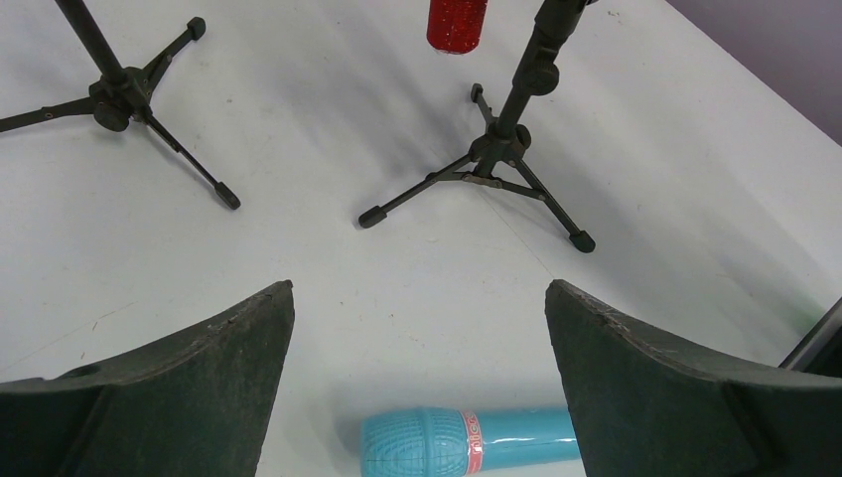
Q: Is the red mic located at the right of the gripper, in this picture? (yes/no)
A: yes
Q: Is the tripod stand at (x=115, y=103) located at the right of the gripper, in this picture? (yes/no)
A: no
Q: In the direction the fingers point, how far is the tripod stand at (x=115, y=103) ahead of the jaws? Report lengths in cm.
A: 20.7 cm
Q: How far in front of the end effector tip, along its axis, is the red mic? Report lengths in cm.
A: 21.9 cm
